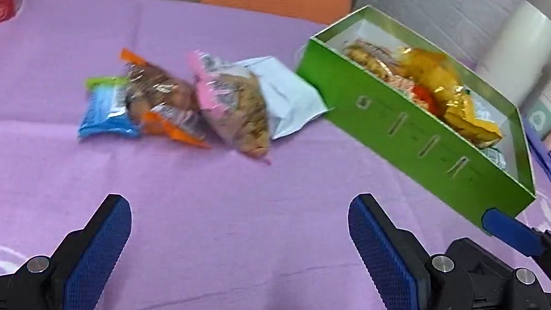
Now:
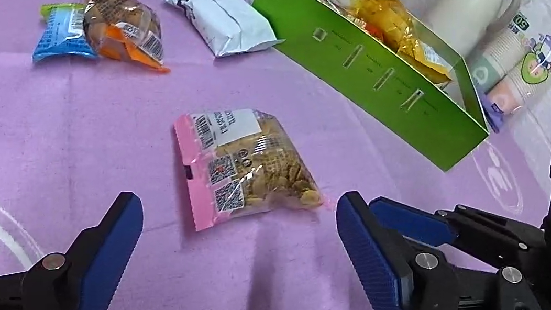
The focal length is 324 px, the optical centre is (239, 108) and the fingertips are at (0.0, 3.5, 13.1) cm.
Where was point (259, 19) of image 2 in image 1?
[307, 90]
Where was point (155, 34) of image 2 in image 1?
[195, 112]
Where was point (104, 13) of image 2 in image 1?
[144, 93]
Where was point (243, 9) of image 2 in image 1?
[291, 81]
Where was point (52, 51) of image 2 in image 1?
[96, 128]
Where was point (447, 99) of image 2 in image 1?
[492, 164]
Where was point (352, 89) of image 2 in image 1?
[397, 157]
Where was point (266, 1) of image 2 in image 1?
[311, 69]
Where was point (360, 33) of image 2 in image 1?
[403, 101]
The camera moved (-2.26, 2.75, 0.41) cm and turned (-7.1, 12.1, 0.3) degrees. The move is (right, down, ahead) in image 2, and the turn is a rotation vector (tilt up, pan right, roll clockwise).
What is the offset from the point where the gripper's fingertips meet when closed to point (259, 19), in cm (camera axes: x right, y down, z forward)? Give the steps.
Same point in image 1: (307, 90)
Lens distortion: too large to triangulate
Estimated depth ≈ 29.2 cm
Right of the camera ≈ 1.9 cm
Down from the camera ≈ -8.3 cm
From the fingertips = (right, down, depth) − fingertips = (1.9, -8.3, 29.2) − (0.0, 3.5, 13.1) = (1.9, -11.8, 16.1) cm
Between the fingers? no
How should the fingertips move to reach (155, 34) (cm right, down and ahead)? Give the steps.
Same point in image 1: (195, 112)
Lens distortion: too large to triangulate
Estimated depth ≈ 21.9 cm
Right of the camera ≈ -5.9 cm
Down from the camera ≈ -5.2 cm
From the fingertips = (right, down, depth) − fingertips = (-5.9, -5.2, 21.9) − (0.0, 3.5, 13.1) = (-5.9, -8.7, 8.8) cm
Between the fingers? no
